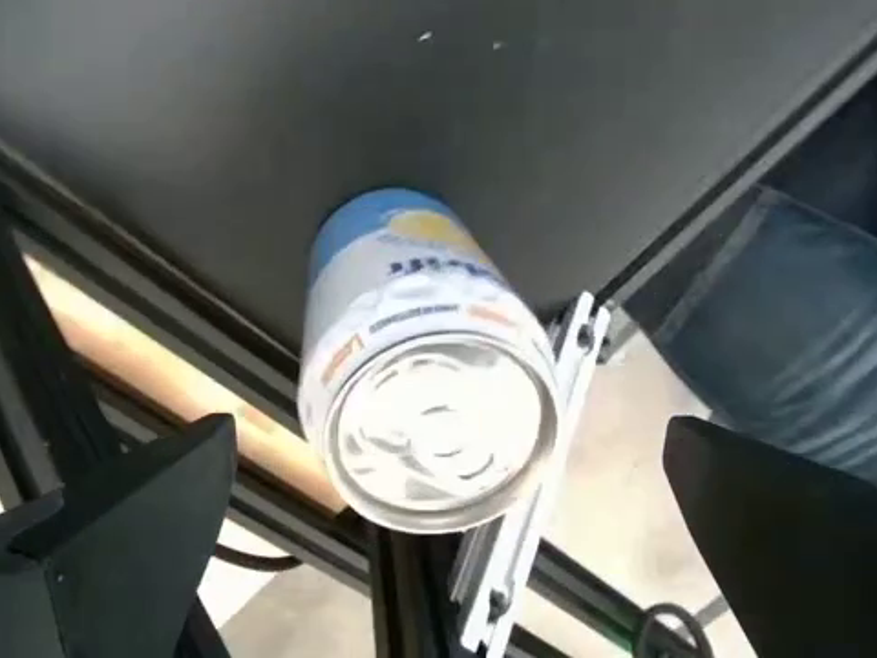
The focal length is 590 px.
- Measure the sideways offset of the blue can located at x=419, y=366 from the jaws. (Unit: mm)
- 6 mm to the left
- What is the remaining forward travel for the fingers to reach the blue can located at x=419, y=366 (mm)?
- 17 mm
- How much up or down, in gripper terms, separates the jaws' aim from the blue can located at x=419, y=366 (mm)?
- 7 mm up
